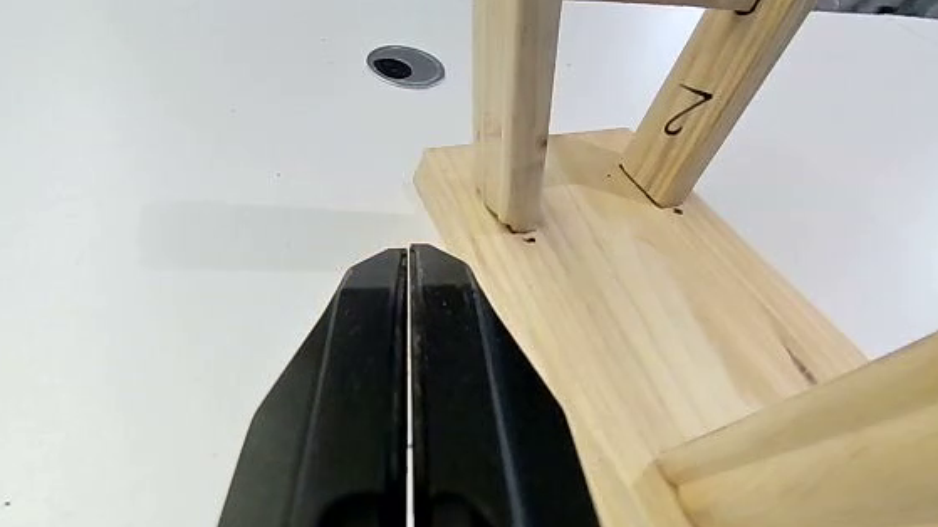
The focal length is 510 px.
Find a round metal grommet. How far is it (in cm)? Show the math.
Location: (408, 67)
Endpoints: (369, 67), (443, 67)
Apparent size = 443 - 369 = 74 px
True size ≈ 5.6 cm
Depth = focal length × true size / apparent size = 510 × 5.6 / 74 = 38.6 cm
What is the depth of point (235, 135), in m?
0.296
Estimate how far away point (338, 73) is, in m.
0.358
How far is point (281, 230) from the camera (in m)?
0.253
